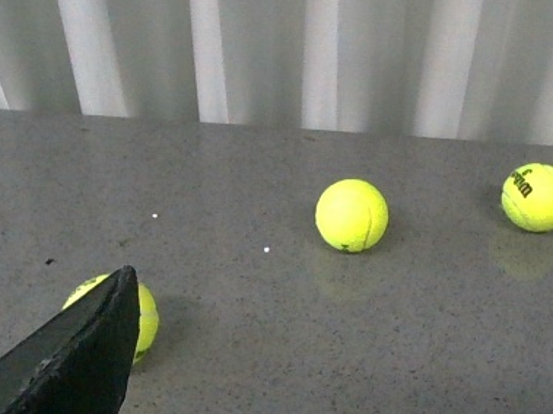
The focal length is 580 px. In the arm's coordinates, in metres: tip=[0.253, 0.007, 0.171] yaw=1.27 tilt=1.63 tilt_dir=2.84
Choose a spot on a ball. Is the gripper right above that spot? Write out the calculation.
Ball: at (350, 206)
Going straight down, the gripper lands: below the image
Error right in the image ≈ 0.025 m
Error up in the image ≈ 0.372 m
Image right, in the arm's axes = (cos(yaw), sin(yaw)) = (cos(1.27), sin(1.27)) = (0.296, 0.955)
Image up, in the arm's axes = (-sin(yaw), cos(yaw)) = (-0.955, 0.296)
Move = error right × image right + error up × image up = 0.025 × (0.296, 0.955) + 0.372 × (-0.955, 0.296) = (-0.348, 0.134) m
New position = tip + move = (0.253, 0.007) + (-0.348, 0.134) = (-0.095, 0.141) m
Distance to move = √((-0.348)² + 0.134²) = 0.373 m
Lined up (within 0.02 m)? 0.373 ≥ 0.02, so no
